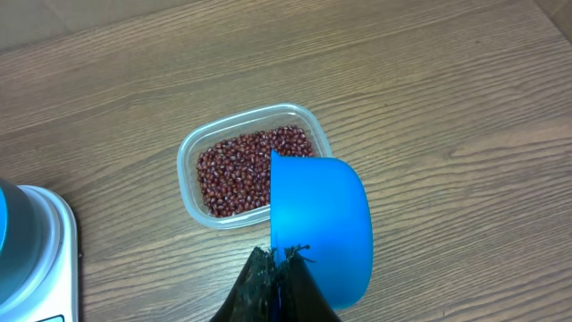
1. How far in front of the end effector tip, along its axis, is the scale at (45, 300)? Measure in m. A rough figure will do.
It's 0.14 m.
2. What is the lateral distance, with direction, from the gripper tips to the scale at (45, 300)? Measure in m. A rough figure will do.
That's 0.26 m left.
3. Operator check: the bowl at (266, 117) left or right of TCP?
From what I can see, left.
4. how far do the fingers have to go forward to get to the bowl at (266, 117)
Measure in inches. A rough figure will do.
10 in more.
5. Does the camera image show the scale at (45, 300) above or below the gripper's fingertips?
In the camera image, the scale at (45, 300) is below the gripper's fingertips.
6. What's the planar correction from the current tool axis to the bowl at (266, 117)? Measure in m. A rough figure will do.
Move the gripper 0.02 m left and 0.02 m down.
